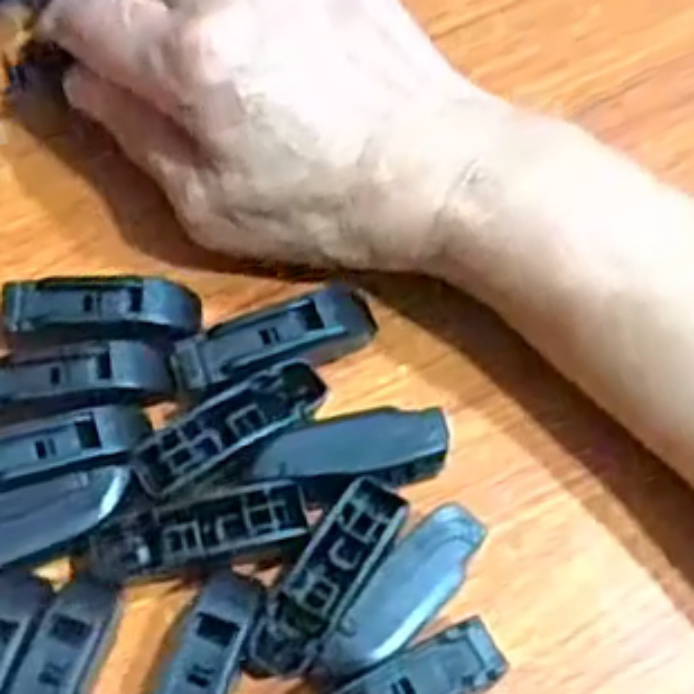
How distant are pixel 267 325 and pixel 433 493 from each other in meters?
0.064

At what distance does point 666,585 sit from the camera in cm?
34.3

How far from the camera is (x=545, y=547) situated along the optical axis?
34.8 centimetres

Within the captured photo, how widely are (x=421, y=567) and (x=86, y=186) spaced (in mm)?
158

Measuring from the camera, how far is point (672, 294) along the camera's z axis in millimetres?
328

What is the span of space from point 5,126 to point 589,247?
0.620 ft

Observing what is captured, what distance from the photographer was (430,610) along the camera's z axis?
0.327m

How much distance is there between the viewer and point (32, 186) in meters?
0.399

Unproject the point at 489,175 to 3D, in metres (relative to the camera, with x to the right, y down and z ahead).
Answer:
(0.036, -0.044, 0.341)

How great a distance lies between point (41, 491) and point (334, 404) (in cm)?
8.4

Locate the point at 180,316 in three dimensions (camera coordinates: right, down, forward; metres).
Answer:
(-0.047, -0.008, 0.366)

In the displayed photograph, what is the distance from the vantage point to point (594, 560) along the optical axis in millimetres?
347

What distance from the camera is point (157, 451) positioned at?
0.344 metres

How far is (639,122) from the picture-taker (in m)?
0.410

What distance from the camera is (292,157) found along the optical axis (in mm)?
344

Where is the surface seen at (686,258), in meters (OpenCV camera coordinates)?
(0.085, -0.022, 0.338)

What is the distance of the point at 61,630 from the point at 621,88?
23.6cm

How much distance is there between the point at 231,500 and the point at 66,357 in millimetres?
63
